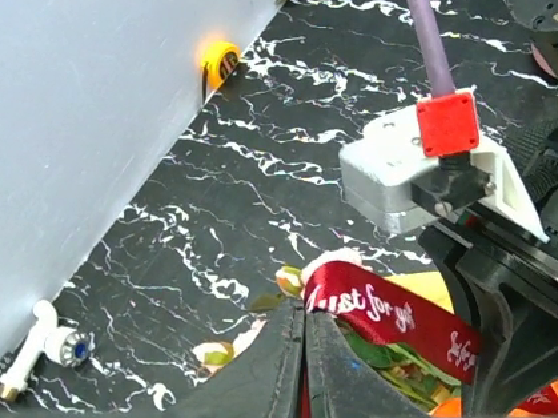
| which farther the spot at <132, 273> vs the spot at <349, 294> | the spot at <132, 273> |
| lens-to-spot at <96, 173> distance | 66 cm |
| Distance (the spot at <191, 125>, the spot at <349, 294>) | 62 cm |
| farther item, the spot at <520, 203> vs the spot at <191, 125> | the spot at <191, 125> |
| camera depth of the spot at <337, 381> | 9 cm |
| distance the spot at <132, 273> to the spot at <520, 203> | 51 cm |
